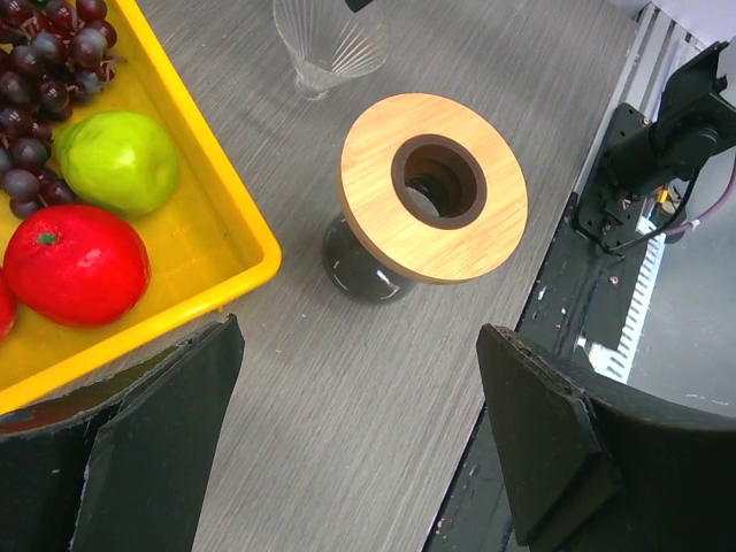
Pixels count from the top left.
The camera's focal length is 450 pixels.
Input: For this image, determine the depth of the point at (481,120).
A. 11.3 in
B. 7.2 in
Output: A.
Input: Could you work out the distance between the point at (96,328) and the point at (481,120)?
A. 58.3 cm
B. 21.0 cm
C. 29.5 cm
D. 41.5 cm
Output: C.
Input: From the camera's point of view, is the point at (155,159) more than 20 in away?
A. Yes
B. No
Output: B.
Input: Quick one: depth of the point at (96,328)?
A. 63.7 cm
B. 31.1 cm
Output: B.
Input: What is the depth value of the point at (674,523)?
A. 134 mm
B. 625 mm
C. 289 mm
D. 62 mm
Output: D.
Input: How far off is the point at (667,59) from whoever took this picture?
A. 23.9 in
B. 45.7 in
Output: A.
